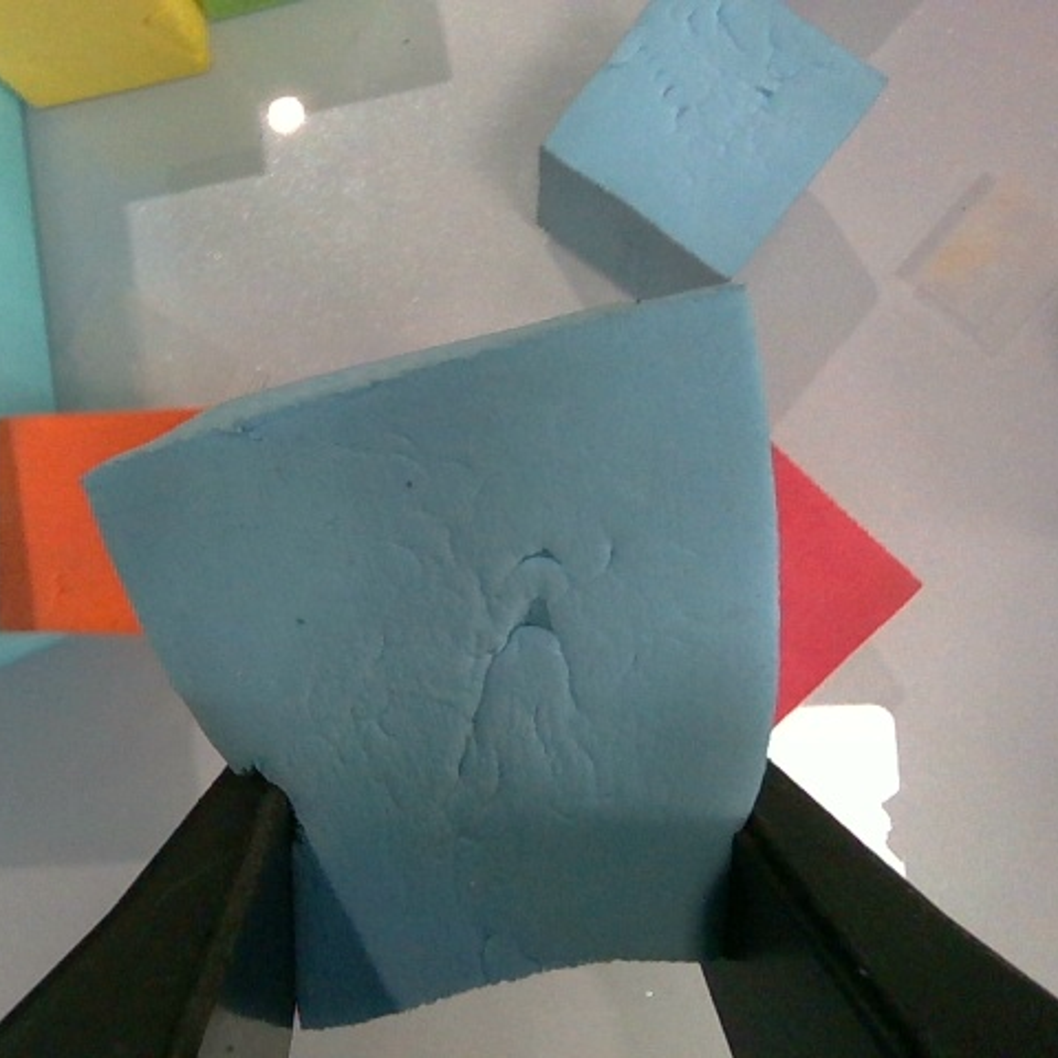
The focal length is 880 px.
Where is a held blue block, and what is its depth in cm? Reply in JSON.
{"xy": [455, 686], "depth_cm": 8.2}
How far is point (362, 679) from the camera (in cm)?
8.3
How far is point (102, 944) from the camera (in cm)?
6.4
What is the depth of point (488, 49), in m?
0.28
